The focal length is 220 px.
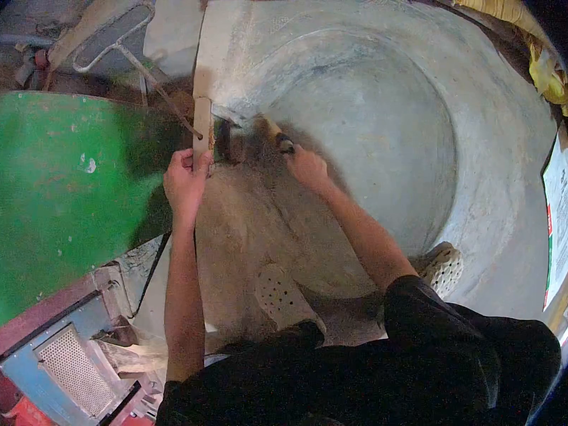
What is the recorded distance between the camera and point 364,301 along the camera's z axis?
567 millimetres

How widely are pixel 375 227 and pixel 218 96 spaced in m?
0.462

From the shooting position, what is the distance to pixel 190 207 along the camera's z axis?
1.171 ft

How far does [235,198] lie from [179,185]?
188 mm

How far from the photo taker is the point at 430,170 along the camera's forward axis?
0.475m

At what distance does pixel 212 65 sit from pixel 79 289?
3.212 feet

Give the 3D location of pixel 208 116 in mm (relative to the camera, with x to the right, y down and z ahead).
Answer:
(-156, -206, 406)

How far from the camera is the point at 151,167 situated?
1.730 ft

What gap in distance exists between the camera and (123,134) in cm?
41.2

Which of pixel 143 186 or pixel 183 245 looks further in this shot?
pixel 143 186

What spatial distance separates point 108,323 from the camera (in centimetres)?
65.2

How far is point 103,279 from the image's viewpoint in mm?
652

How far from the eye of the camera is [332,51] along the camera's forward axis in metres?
0.475

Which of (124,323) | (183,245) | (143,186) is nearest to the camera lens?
(183,245)

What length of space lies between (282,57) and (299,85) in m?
0.154

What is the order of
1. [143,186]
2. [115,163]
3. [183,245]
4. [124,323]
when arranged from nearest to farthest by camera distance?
[183,245], [115,163], [143,186], [124,323]

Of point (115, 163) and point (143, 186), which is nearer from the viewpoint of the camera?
point (115, 163)

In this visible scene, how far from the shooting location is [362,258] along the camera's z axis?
40.4cm

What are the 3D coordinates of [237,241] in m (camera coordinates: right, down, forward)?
(-0.116, 0.071, 0.538)

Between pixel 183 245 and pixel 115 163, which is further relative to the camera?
pixel 115 163

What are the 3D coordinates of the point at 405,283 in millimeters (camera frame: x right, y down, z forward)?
(224, 125, 337)

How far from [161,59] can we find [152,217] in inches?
20.59

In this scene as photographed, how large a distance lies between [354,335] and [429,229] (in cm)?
36.8
